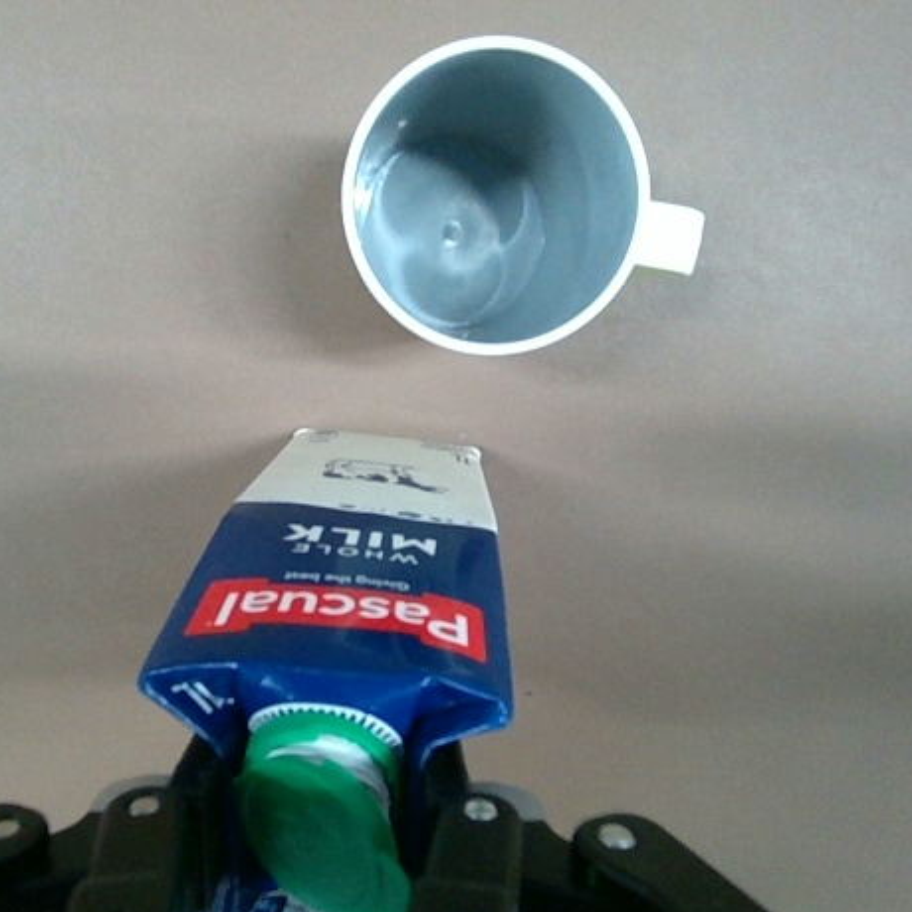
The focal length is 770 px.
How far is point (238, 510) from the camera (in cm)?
20.0
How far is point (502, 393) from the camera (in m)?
0.31
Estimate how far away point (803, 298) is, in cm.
30.3
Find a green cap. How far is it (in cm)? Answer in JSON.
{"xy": [318, 823], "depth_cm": 13.1}
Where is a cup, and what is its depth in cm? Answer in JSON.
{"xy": [498, 209], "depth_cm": 29.0}
